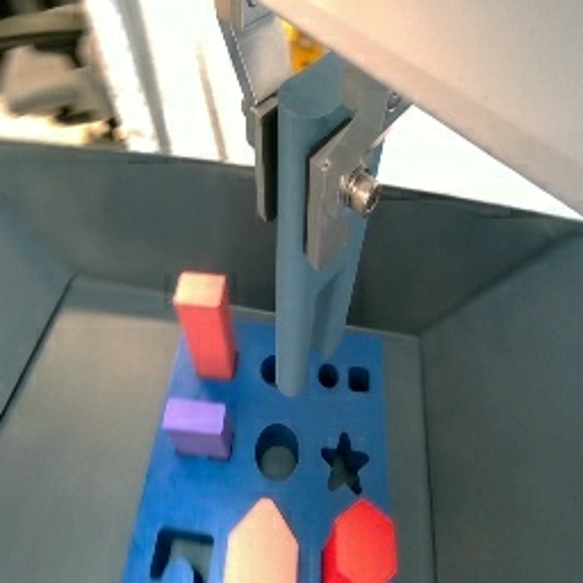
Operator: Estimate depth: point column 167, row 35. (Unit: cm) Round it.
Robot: Around 39 centimeters.
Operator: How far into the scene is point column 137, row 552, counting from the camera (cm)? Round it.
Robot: Around 31 centimeters.
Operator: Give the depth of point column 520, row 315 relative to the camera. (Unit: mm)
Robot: Around 369 millimeters.
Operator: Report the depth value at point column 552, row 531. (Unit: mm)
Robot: Around 284 millimeters.
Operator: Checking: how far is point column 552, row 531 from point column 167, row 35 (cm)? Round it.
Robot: Around 50 centimeters.
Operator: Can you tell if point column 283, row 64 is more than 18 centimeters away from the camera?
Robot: No.
